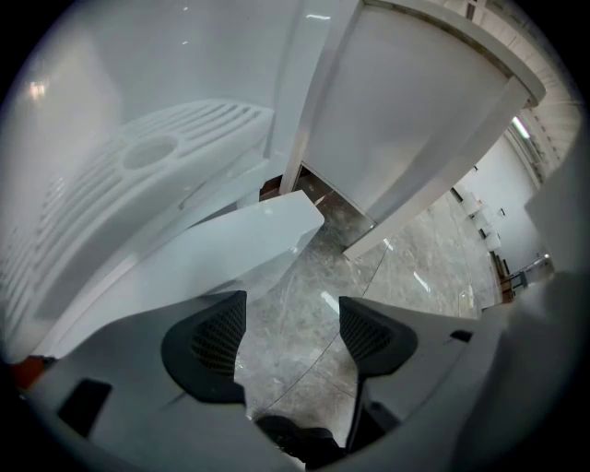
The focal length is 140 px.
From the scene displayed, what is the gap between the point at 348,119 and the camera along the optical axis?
309mm

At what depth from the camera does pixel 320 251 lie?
0.55 metres

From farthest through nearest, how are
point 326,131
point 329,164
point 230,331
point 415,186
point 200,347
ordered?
1. point 329,164
2. point 326,131
3. point 415,186
4. point 230,331
5. point 200,347

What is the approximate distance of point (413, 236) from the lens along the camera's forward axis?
80.6 centimetres

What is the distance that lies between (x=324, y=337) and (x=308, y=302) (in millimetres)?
131

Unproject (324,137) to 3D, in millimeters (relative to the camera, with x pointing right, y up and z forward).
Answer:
(89, 304, 388)

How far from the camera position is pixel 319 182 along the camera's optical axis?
77.4 centimetres

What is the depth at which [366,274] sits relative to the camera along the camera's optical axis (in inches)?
21.89

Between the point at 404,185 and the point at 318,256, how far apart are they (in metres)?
0.38

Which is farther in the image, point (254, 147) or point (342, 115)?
point (342, 115)

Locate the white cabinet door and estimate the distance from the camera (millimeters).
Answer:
(235, 250), 81 millimeters

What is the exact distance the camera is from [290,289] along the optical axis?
17.71 inches

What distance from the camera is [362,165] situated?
1.185 ft

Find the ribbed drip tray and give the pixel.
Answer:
(148,180)

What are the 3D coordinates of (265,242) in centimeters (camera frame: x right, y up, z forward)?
(-2.0, -0.6, 8.8)

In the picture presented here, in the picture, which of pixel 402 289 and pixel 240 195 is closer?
pixel 240 195

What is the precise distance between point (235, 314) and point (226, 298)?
0.47 inches

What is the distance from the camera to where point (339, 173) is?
16.76 inches

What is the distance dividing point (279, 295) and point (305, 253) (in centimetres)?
18.6
